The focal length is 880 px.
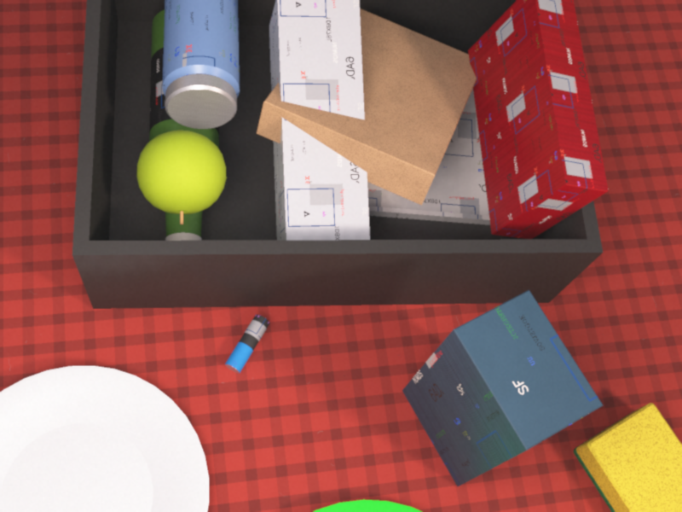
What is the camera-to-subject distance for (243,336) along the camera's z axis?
735mm

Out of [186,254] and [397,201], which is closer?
[186,254]

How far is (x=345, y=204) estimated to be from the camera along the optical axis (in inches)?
27.63

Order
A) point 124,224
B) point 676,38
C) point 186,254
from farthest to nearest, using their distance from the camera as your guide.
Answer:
point 676,38 → point 124,224 → point 186,254

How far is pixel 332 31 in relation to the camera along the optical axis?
71.2 centimetres

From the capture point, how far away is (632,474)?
712mm

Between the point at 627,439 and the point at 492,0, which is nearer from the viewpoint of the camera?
the point at 627,439

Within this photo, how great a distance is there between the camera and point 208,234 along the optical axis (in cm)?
77.4

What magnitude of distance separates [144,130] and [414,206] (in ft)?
0.842

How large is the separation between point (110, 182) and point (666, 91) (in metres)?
0.561

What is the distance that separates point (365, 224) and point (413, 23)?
0.273 m

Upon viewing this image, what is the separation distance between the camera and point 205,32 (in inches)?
27.68

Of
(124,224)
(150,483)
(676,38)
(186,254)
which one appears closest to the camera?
(186,254)

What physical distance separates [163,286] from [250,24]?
0.993ft

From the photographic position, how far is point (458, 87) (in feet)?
2.536

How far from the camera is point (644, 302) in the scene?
2.657ft

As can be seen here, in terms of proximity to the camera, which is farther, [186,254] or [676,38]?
[676,38]

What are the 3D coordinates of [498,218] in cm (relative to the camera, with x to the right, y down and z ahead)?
(13.1, -3.2, 73.5)

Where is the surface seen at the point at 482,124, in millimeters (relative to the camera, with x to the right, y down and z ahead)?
(124, -115, 772)

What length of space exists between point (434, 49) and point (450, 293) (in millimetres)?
225

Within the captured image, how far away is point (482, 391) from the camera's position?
58.7cm

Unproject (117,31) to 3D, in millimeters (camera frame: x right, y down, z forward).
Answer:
(-212, -213, 835)

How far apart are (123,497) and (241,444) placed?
0.100 meters
